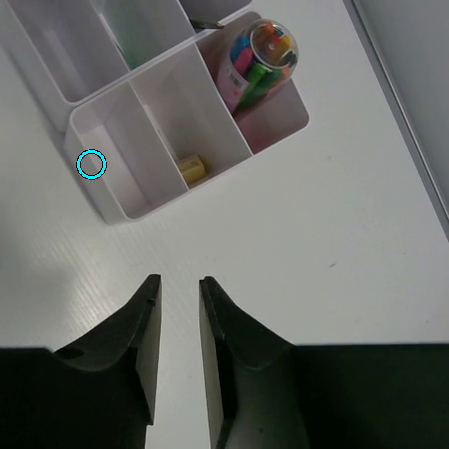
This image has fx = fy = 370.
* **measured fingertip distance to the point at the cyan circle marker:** 0.166 meters.
